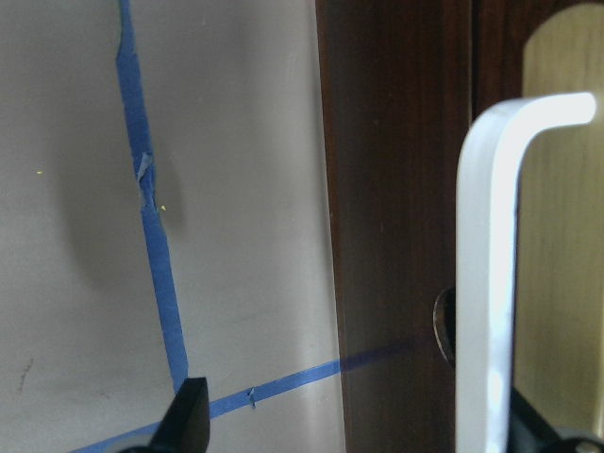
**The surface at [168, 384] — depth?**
About 24.2 cm.

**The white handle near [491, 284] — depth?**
About 11.3 cm.

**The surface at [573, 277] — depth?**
About 11.8 cm.

